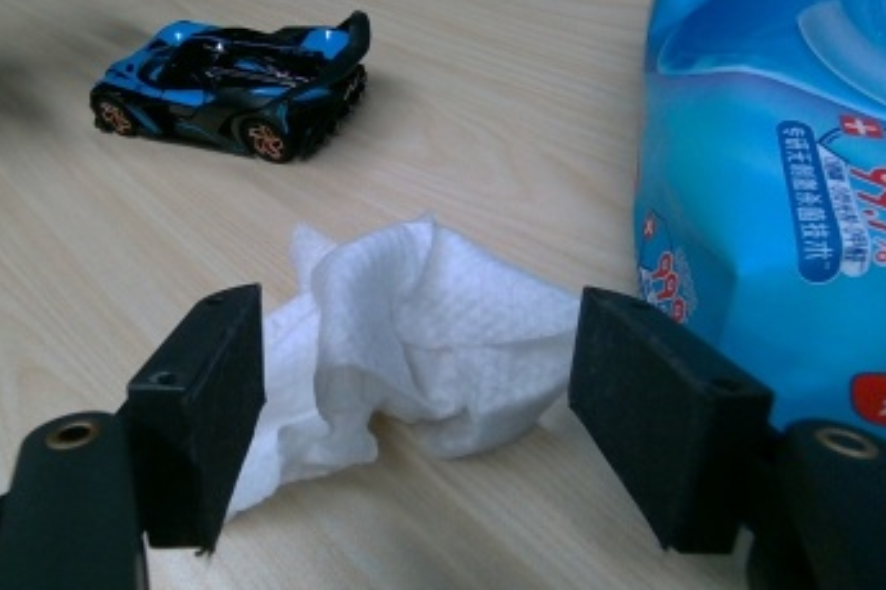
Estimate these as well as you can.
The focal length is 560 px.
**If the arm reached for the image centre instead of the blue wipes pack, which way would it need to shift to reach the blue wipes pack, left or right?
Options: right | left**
right

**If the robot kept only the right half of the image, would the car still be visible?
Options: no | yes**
no

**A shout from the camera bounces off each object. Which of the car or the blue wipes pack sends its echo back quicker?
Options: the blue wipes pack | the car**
the blue wipes pack

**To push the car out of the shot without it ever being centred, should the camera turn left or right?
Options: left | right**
right

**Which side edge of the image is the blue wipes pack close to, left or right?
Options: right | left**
right

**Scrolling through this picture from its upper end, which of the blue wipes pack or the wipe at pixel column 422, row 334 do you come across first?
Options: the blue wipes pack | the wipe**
the blue wipes pack

